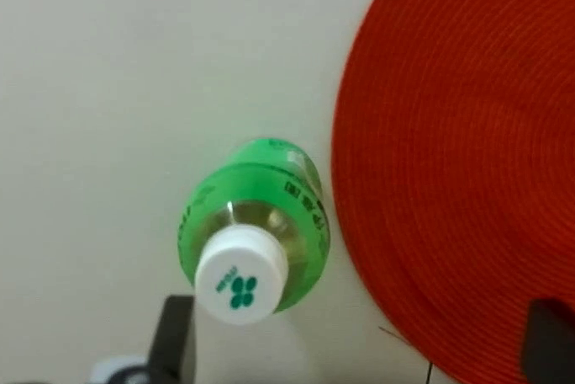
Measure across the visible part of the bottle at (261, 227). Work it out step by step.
Actual size: about 6.2 cm
Endpoints: (180, 265), (320, 201)
Size in the image = sqrt((320 - 180)^2 + (265 - 201)^2) = 154 px
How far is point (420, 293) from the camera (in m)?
0.408
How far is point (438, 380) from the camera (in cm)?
42.6
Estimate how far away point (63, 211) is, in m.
0.416
